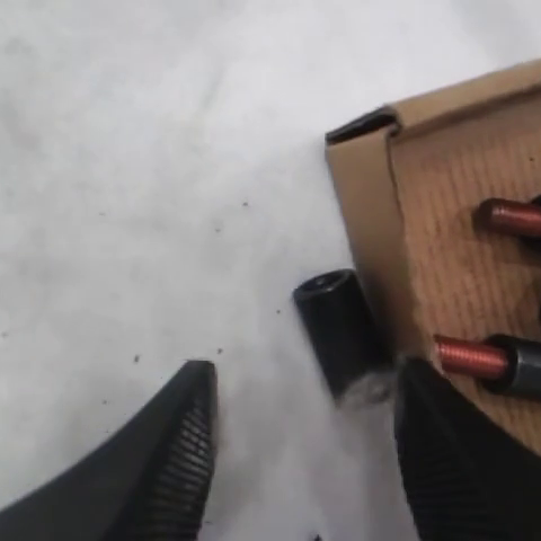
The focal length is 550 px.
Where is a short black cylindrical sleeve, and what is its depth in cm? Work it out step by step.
Location: (336, 326)
Opposite edges: (311, 344), (373, 317)
Apparent size = sqrt((373 - 311)^2 + (344 - 317)^2) = 68 px
Physical size: about 1.8 cm
Depth = focal length * physical size / apparent size = 550 * 1.8 / 68 = 14.6 cm
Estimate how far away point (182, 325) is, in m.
0.15
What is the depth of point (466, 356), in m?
0.15
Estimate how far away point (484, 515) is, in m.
0.07
